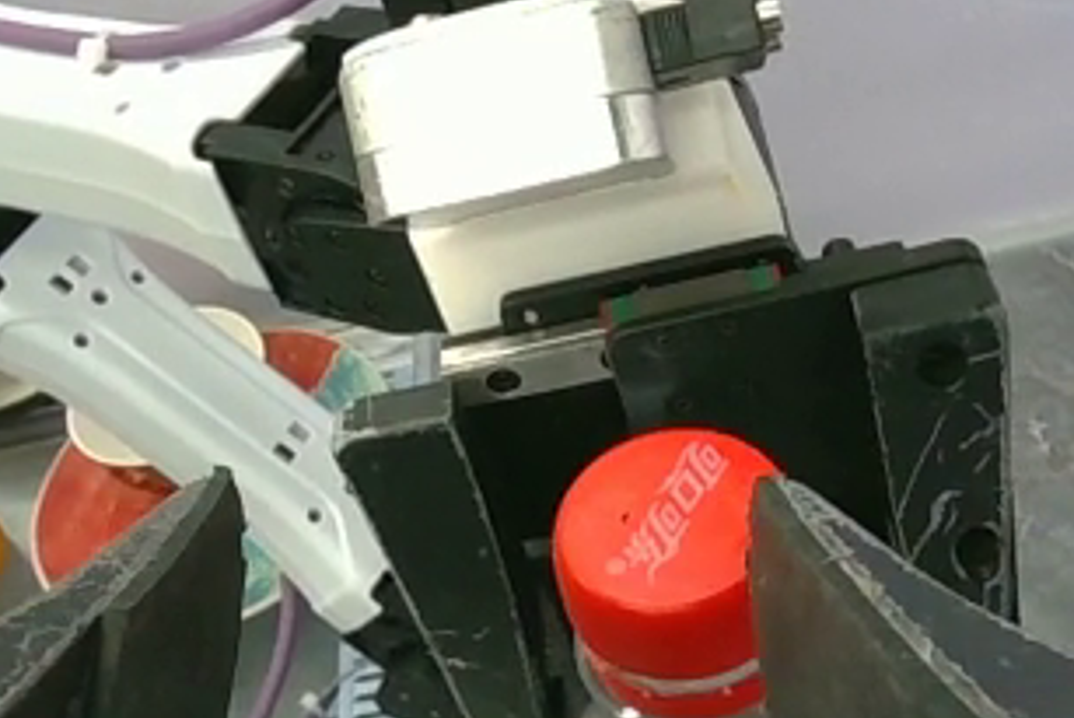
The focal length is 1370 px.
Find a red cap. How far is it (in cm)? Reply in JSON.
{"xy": [669, 534], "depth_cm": 15.7}
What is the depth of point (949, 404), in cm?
20.9
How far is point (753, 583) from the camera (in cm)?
14.9
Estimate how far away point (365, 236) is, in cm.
32.8
